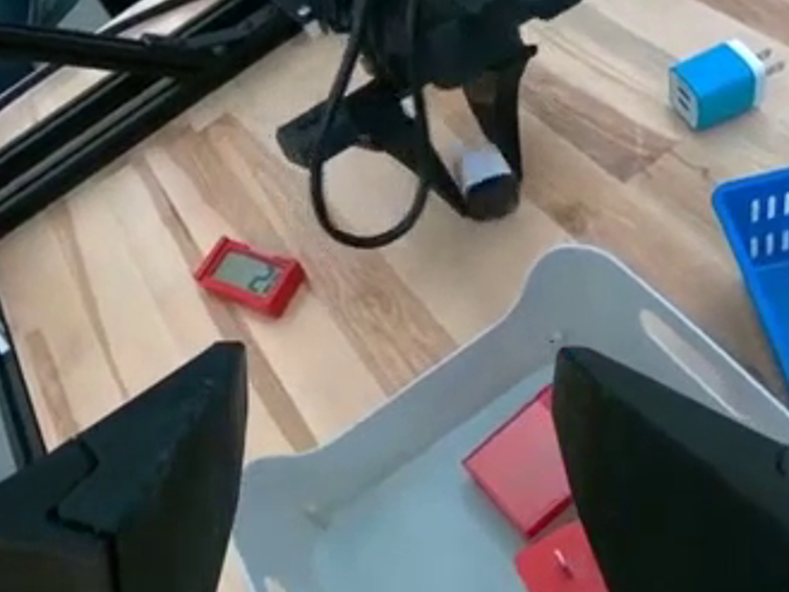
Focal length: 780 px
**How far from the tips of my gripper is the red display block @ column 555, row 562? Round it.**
21 cm

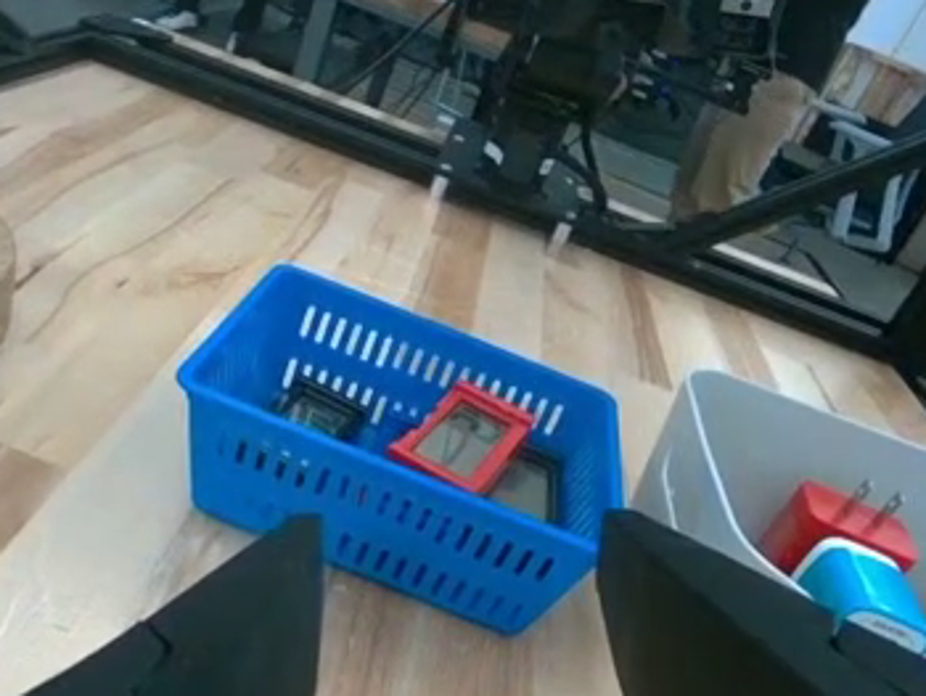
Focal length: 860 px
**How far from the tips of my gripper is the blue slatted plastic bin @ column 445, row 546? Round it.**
18 cm

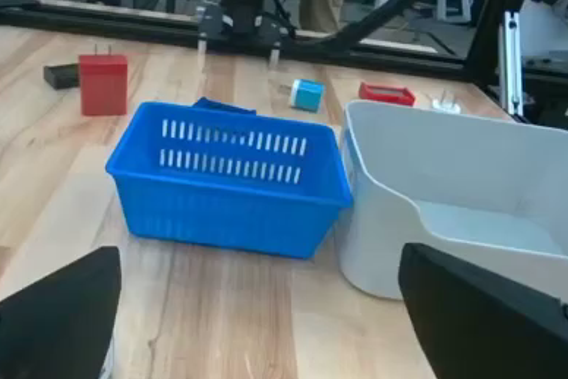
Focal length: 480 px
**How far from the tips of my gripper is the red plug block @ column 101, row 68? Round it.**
40 cm

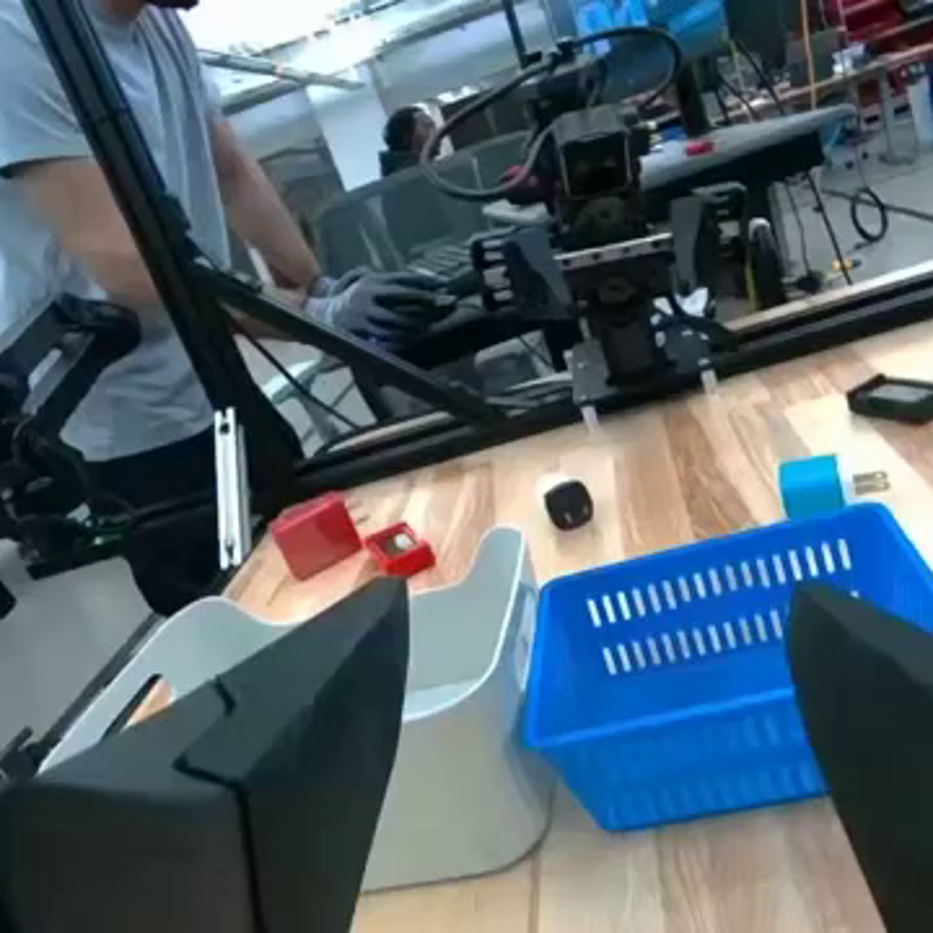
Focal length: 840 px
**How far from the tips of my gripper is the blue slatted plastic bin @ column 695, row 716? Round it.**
19 cm

